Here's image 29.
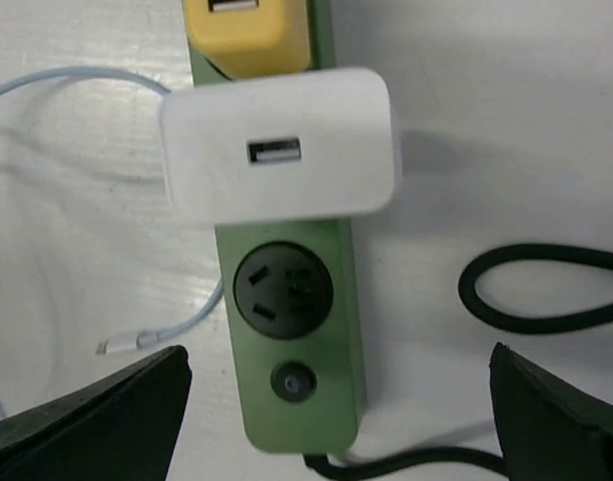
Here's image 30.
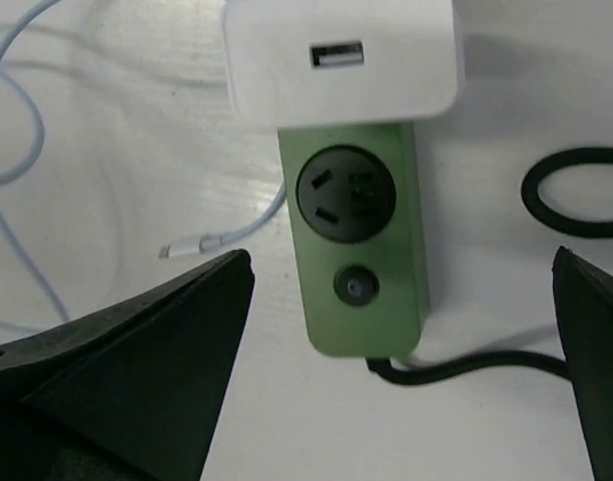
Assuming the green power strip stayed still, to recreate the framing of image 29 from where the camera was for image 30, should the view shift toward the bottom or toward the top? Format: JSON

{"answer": "toward the top"}

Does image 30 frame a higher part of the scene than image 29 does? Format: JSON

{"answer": "no"}

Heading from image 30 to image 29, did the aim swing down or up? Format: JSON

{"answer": "up"}

